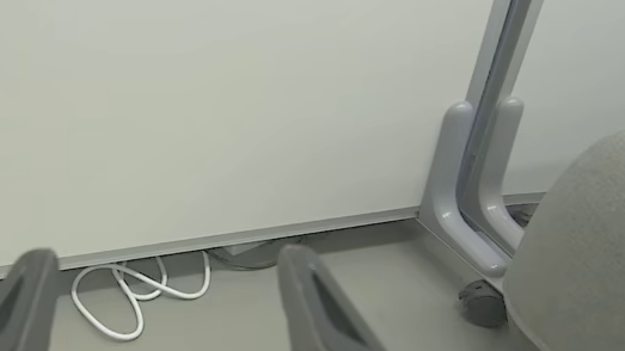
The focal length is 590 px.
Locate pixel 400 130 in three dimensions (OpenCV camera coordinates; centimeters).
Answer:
(11.4, -5.7, 81.9)

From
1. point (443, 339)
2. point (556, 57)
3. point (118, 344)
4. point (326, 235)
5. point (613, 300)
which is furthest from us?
point (326, 235)

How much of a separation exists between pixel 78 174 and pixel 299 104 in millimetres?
280

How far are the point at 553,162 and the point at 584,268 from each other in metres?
0.433

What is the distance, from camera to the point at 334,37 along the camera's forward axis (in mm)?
708

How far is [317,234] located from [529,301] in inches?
14.61

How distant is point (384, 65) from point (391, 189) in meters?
0.192

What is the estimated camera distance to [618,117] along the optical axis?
0.973 metres

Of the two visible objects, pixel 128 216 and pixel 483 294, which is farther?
pixel 483 294

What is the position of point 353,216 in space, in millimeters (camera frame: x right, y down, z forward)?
(57, 61, 864)

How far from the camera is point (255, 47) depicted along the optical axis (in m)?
0.668

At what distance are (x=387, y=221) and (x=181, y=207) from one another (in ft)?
1.067

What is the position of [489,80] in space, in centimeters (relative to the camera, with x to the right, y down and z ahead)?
(23.0, -12.4, 85.0)

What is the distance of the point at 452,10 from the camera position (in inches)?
29.87

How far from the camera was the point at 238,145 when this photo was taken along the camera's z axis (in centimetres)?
72.2

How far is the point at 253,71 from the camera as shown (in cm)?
68.3

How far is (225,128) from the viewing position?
70.2 cm

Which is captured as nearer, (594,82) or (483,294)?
(483,294)

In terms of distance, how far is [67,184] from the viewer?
647 millimetres

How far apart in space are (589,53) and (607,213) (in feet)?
1.307

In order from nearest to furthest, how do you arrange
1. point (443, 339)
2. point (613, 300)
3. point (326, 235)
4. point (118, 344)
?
point (613, 300) → point (118, 344) → point (443, 339) → point (326, 235)

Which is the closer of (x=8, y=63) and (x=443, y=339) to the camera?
(x=8, y=63)

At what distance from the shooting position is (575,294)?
0.581 meters
